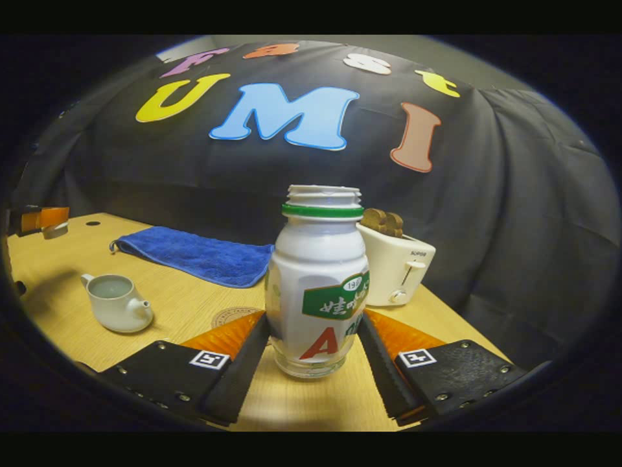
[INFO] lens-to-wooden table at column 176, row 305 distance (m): 0.240
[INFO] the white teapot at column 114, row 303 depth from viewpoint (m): 0.132
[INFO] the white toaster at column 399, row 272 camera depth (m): 0.356
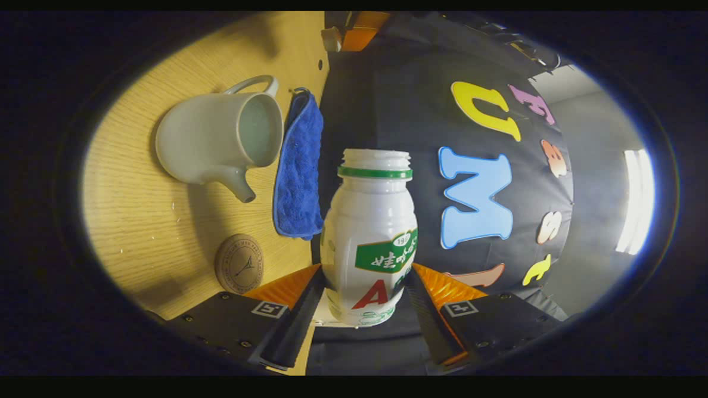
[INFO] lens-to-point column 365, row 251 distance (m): 0.100
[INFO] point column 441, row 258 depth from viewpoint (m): 0.531
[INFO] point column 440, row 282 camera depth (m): 0.105
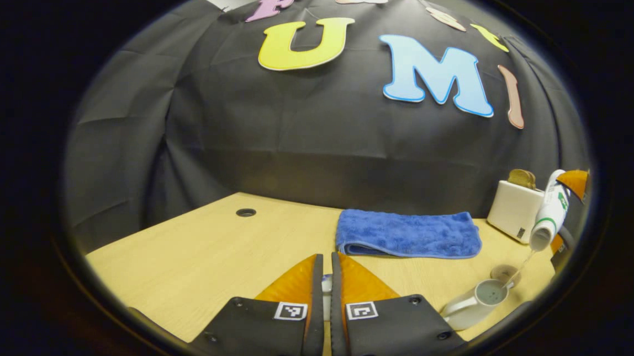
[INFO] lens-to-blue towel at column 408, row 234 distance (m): 0.329
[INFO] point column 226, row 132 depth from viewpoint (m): 0.535
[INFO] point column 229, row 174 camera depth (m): 0.601
